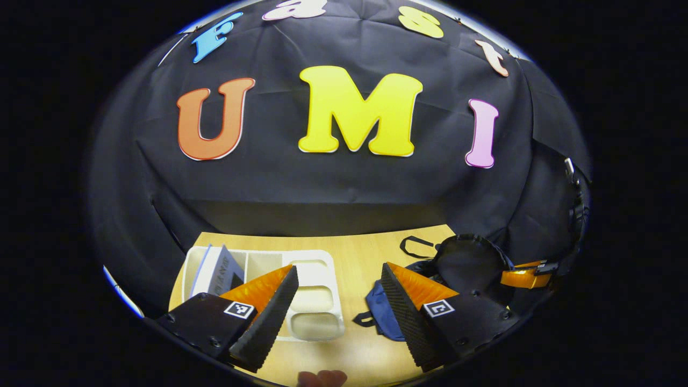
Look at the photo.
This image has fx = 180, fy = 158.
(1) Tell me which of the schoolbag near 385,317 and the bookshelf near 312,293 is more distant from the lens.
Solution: schoolbag
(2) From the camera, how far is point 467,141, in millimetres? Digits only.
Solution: 446
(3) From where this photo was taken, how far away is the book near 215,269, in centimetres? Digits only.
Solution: 19.9
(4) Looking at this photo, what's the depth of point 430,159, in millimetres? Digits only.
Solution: 517
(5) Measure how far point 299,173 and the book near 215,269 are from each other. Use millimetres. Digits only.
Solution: 375
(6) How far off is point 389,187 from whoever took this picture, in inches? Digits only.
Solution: 21.5
